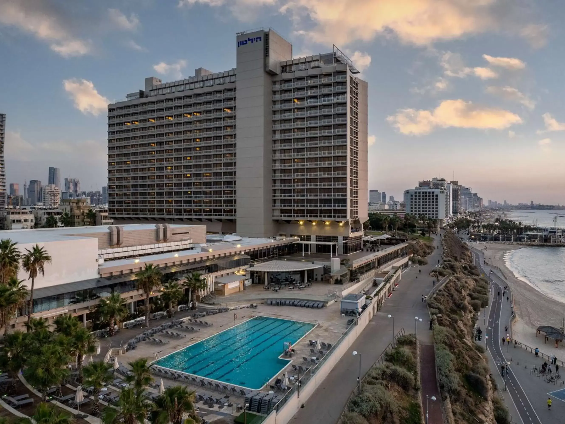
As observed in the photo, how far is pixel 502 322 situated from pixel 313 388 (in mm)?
47248

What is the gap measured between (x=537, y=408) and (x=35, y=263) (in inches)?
1942

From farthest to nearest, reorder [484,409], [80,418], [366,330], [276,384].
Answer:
[366,330], [484,409], [276,384], [80,418]

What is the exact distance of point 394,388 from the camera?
30.4 meters

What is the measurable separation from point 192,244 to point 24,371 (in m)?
41.5

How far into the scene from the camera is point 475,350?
153 feet

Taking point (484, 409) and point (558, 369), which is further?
point (558, 369)

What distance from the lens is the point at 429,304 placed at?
52.3 meters

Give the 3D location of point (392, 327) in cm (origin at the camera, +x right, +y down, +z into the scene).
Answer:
(1280, 1356, 4343)

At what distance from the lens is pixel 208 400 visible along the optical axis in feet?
86.0

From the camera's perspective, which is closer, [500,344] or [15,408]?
[15,408]

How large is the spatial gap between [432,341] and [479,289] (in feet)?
151

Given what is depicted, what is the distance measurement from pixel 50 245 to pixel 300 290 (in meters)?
35.5

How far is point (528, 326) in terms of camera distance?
62.0 metres

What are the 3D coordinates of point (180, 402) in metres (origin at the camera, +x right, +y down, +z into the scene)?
(-4.80, 9.00, 17.94)

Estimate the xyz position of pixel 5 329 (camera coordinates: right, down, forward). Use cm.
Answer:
(-2294, 977, 3197)

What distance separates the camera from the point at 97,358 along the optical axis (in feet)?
110

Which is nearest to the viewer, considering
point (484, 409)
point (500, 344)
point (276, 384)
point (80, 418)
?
point (80, 418)

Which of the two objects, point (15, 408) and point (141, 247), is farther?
point (141, 247)

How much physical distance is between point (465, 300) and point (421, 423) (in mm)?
43335

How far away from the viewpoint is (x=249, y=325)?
45.0m

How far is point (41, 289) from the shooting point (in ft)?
127

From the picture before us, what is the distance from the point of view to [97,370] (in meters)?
22.5
